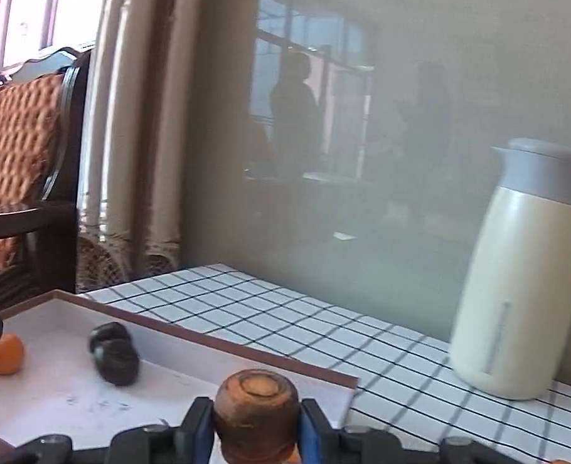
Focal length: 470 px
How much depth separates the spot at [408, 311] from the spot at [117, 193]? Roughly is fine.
about 5 inches
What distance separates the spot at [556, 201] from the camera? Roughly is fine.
about 16 inches
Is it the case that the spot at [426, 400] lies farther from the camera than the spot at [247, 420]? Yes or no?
yes
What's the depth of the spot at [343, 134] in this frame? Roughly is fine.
about 27 inches
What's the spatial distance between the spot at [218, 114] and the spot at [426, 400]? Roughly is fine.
about 24 inches
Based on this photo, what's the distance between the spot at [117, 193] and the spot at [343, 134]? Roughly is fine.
about 15 inches
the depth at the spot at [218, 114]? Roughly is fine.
about 32 inches
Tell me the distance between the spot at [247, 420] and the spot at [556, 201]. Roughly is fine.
about 17 inches
